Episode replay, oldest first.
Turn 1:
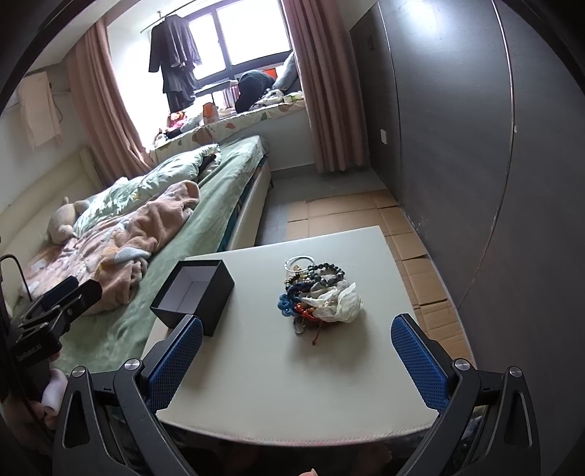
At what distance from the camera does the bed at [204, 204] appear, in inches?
28.3
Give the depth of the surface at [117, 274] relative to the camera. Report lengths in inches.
16.3
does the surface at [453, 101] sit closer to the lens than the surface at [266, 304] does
No.
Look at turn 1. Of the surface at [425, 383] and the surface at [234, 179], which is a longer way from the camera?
surface at [234, 179]
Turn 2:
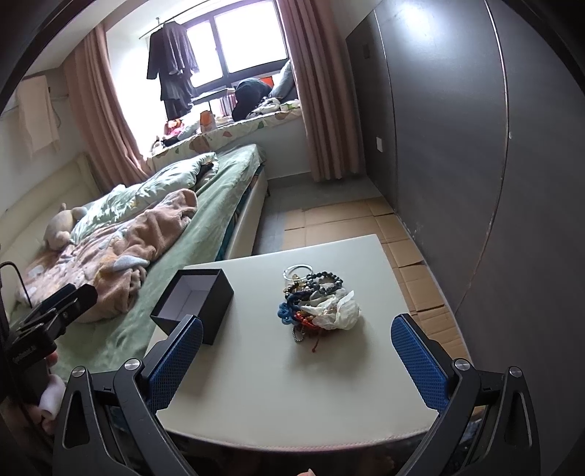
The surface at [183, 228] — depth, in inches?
24.8
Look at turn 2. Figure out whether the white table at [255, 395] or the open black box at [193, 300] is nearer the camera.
white table
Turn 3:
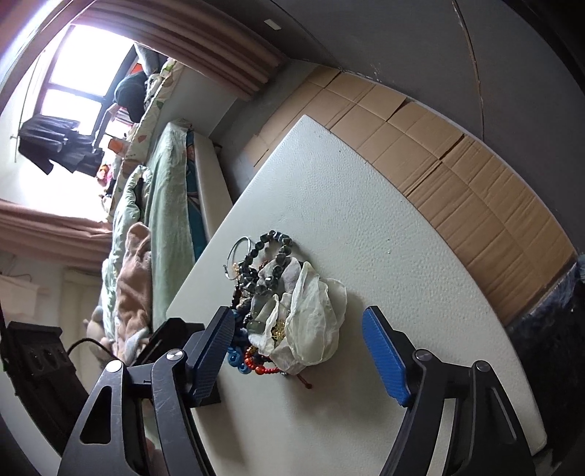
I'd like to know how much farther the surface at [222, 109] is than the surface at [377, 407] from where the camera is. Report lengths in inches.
47.9
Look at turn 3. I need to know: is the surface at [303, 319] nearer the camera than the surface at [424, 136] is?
Yes.
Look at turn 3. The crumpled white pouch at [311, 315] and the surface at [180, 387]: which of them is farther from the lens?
crumpled white pouch at [311, 315]
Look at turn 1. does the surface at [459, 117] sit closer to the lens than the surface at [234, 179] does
Yes.
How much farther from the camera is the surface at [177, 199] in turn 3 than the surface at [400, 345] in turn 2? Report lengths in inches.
23.9
